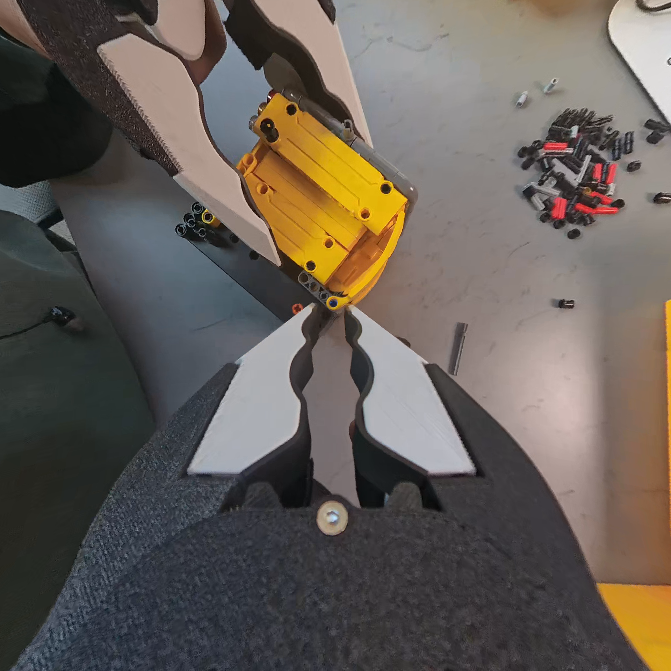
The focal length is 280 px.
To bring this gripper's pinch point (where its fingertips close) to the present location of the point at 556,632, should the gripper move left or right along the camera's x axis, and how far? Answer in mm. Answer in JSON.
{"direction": "right", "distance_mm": 31}

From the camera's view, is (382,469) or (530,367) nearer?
(382,469)

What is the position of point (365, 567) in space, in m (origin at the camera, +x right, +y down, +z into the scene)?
(0.005, 0.037, 0.045)

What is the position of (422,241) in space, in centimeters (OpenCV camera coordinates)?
(7.3, -7.9, 23.7)

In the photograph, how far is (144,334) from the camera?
248 mm

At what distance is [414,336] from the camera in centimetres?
23.5

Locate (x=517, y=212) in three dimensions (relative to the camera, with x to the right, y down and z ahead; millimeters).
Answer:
(150, -101, 233)

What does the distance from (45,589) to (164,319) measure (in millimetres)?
178

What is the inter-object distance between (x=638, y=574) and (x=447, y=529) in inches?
12.26

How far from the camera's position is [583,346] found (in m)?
0.226

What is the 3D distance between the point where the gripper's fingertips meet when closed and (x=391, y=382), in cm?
7.3

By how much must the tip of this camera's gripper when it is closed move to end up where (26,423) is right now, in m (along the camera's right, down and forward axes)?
(-0.174, 0.064, 0.006)

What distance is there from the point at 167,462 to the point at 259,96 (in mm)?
303

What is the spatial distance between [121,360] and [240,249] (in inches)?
5.66

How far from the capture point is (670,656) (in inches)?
6.25

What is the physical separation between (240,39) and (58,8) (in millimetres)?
75

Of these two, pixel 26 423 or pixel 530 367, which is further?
pixel 530 367

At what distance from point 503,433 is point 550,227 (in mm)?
236

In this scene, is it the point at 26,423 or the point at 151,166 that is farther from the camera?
the point at 151,166

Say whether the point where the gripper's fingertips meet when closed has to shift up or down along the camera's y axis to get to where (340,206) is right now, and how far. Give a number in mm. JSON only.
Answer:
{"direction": "up", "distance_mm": 57}

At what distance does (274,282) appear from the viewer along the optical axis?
0.565ft

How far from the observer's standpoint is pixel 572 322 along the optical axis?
8.94 inches

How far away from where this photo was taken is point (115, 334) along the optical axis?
228 mm

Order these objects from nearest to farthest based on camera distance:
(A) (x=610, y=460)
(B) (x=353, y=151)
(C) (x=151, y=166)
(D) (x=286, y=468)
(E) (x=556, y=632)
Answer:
(E) (x=556, y=632) → (D) (x=286, y=468) → (B) (x=353, y=151) → (A) (x=610, y=460) → (C) (x=151, y=166)

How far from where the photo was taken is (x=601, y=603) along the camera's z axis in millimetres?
45

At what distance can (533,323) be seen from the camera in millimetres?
229

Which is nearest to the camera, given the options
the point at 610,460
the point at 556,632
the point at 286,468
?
the point at 556,632
